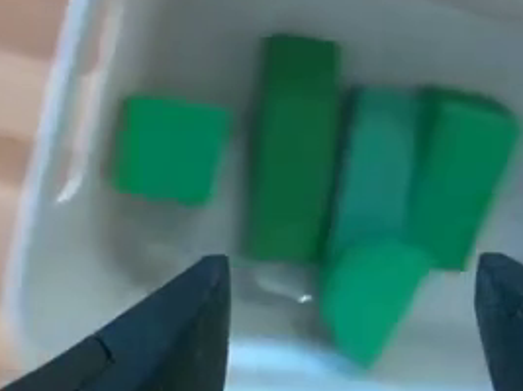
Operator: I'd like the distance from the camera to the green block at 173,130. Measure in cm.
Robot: 19.5
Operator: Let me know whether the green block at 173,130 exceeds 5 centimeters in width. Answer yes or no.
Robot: No
